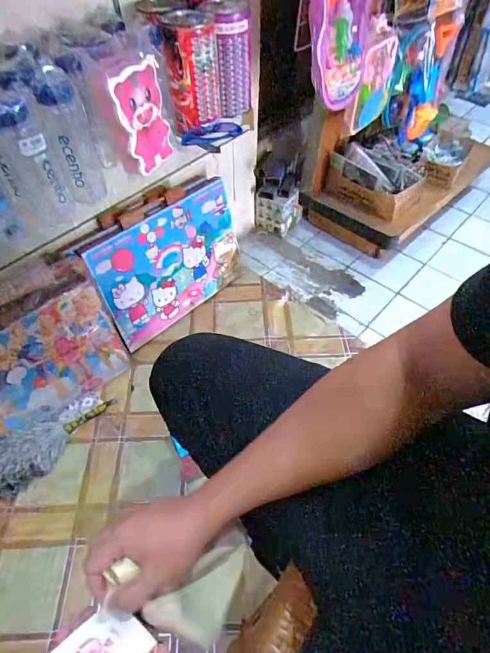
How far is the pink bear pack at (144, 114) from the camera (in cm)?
76.0
